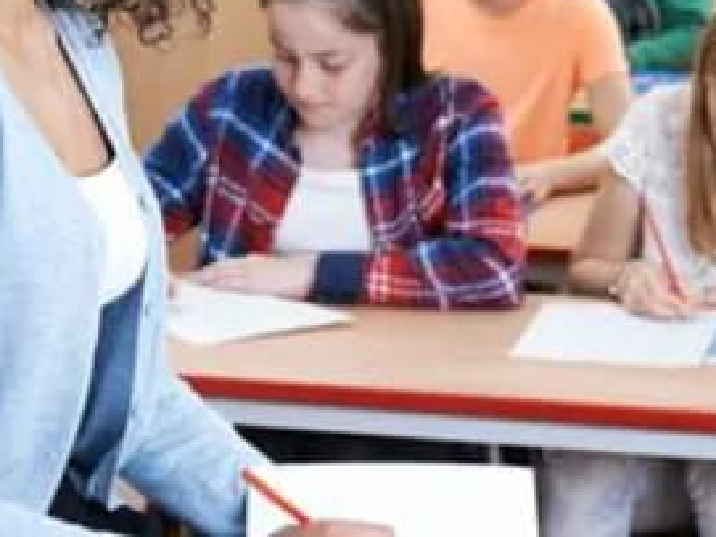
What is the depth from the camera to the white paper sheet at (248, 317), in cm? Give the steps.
Edge pixels: (171, 288), (353, 320)
True size across the line of sight ≈ 22.3 cm
Apparent size = √((353 - 171)² + (320 - 288)²) = 185 px
Focal length ≈ 2420 px
Depth = focal length · true size / apparent size = 2420 · 22.3 / 185 = 291.7 cm
